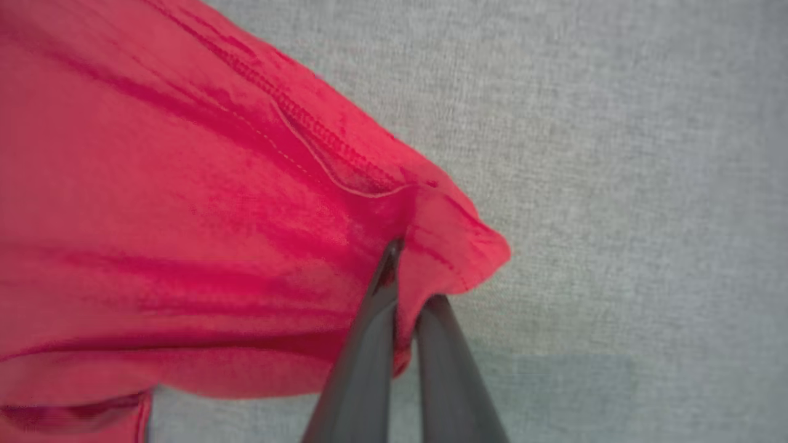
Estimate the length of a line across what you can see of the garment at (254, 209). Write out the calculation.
Actual size ≈ 12.6 cm
Endpoints: (254, 38), (254, 396)
Size in the image = 396 - 38 = 358 px
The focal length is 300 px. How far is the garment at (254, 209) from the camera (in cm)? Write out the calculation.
Depth = focal length · actual size / size in the image = 300 · 12.6 / 358 = 10.6 cm
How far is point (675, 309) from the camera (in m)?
0.106
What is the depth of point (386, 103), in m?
0.102
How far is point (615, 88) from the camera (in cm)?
10.3
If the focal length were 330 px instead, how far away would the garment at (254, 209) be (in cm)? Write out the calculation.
Depth = focal length · actual size / size in the image = 330 · 12.6 / 358 = 11.6 cm
